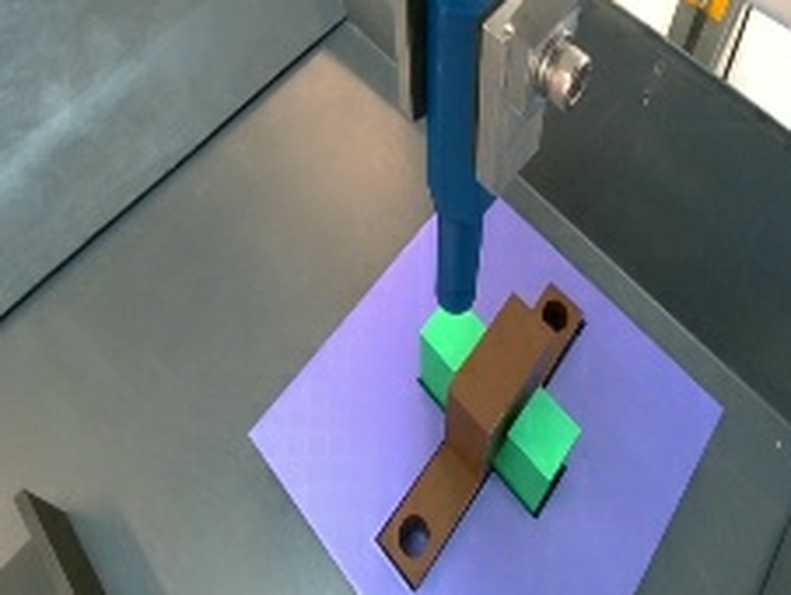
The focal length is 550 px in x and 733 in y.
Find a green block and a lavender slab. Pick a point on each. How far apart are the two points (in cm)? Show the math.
Green block: at (530, 460), depth ≈ 30.4 cm
Lavender slab: at (516, 593), depth ≈ 32.4 cm
Gap across the image ≈ 6.7 cm
Depth gap = 32.4 - 30.4 = 2.0 cm
Distance = √(gap across the image² + depth gap²) = √(6.7² + 2.0²) = 7.0 cm
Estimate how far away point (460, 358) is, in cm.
32.7
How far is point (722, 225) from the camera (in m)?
0.406
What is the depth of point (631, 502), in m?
0.346
